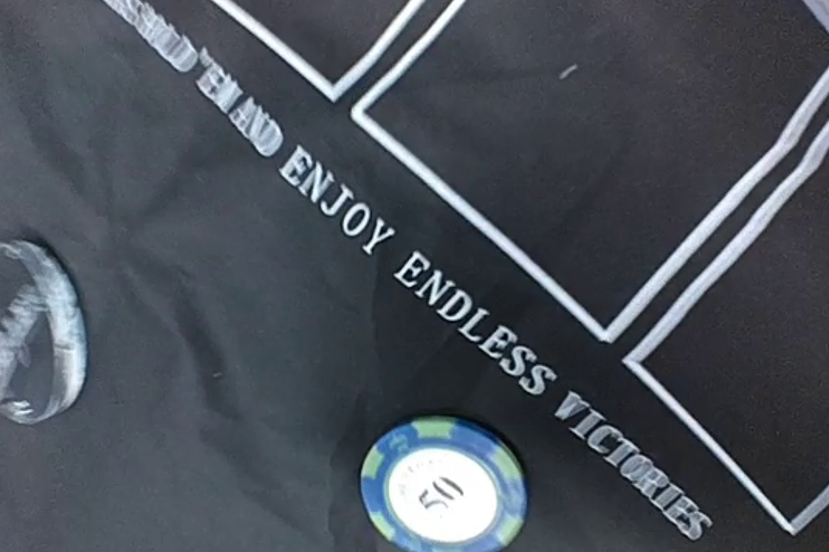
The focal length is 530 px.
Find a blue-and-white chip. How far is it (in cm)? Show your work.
Location: (442, 481)
Edge pixels: (361, 489), (524, 489)
Apparent size = 524 − 361 = 163 px
Physical size ≈ 3.9 cm
Depth = focal length × physical size / apparent size = 530 × 3.9 / 163 = 12.7 cm
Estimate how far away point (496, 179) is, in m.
0.105
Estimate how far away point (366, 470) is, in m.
0.123
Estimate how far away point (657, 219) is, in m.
0.101
